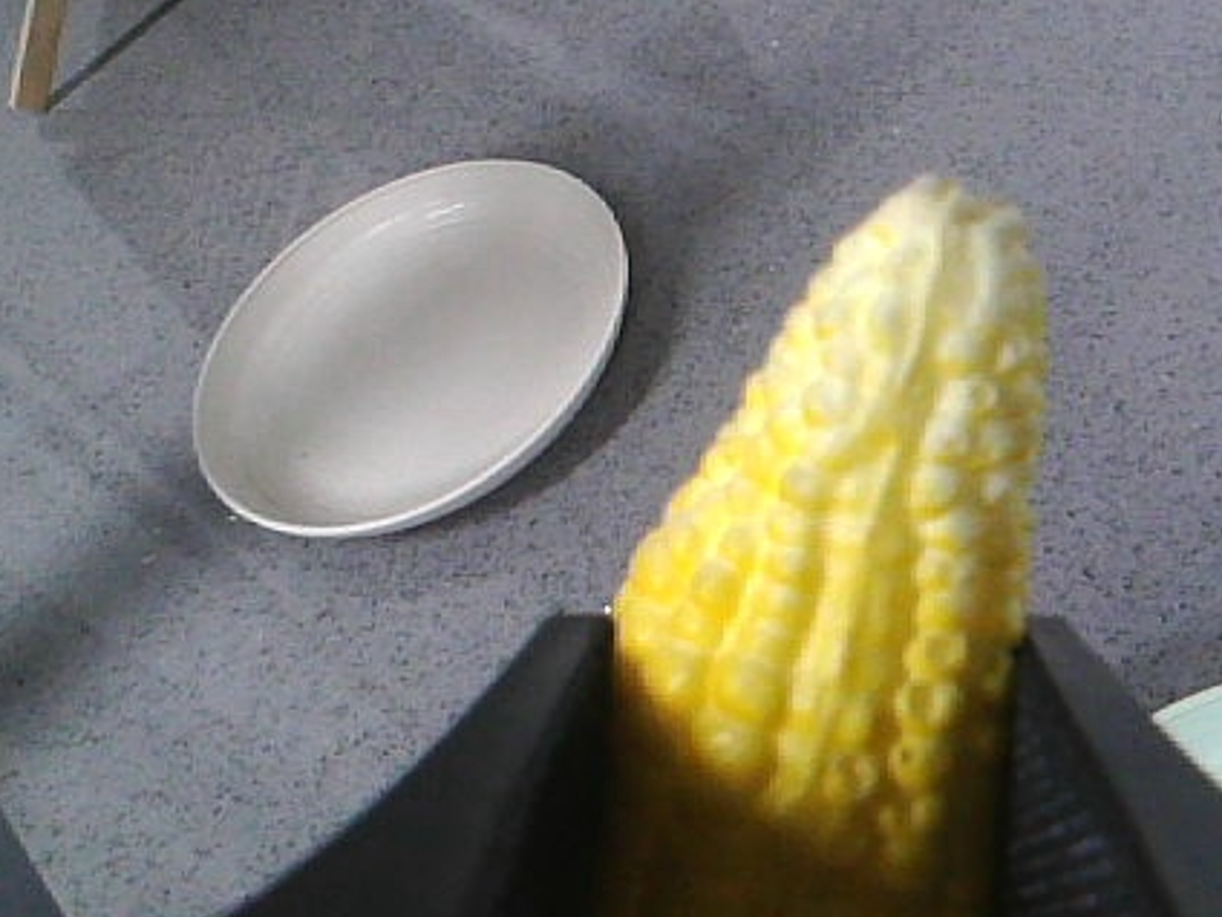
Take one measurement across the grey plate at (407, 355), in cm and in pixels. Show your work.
Physical size ≈ 19.7 cm
Edges: (208, 480), (618, 223)
Size in the image = sqrt((618 - 208)^2 + (480 - 223)^2) = 484 px
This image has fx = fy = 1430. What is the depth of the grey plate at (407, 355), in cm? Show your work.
Distance from the camera = focal length * physical size / size in the image = 1430 * 19.7 / 484 = 58.2 cm
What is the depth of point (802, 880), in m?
0.10
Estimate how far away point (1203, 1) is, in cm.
60.3
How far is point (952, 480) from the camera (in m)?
0.10
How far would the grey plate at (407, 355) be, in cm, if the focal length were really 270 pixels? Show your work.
Distance from the camera = focal length * physical size / size in the image = 270 * 19.7 / 484 = 11.0 cm
